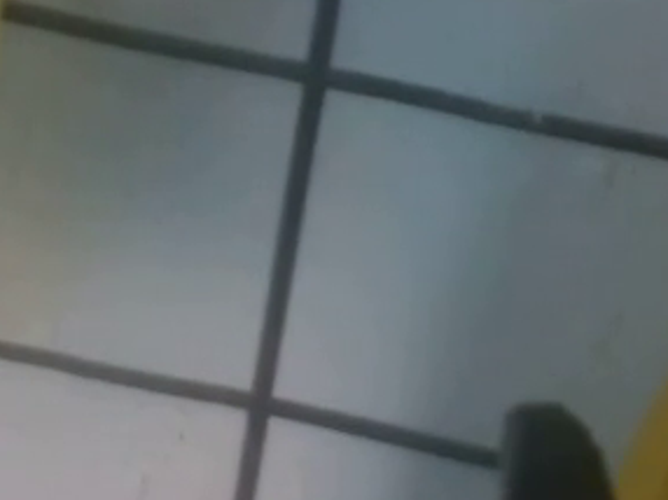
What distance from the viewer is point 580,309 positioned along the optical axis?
168mm

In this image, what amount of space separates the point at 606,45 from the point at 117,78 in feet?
0.19

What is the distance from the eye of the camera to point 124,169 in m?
0.17

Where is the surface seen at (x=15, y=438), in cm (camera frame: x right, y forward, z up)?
(-4.2, 18.6, -2.5)

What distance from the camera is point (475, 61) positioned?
0.534ft

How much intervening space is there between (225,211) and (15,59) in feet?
0.10

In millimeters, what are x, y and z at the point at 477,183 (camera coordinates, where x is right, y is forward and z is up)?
(17, 166, 8)

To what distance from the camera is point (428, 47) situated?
163mm

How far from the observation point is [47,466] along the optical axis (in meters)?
0.19

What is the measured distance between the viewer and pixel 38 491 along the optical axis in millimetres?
187

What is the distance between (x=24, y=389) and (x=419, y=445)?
5.1cm

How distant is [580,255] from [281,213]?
0.04 m

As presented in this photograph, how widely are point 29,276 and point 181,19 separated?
3.9 centimetres

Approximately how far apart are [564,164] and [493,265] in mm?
15

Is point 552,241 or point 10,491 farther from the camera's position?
point 10,491

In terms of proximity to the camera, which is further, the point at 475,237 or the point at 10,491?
the point at 10,491

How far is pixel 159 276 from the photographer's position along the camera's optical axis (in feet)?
0.58

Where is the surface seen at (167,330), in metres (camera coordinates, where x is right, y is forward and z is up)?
(-0.021, 0.178, -0.010)

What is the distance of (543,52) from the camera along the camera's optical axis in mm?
161

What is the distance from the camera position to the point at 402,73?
6.48 inches
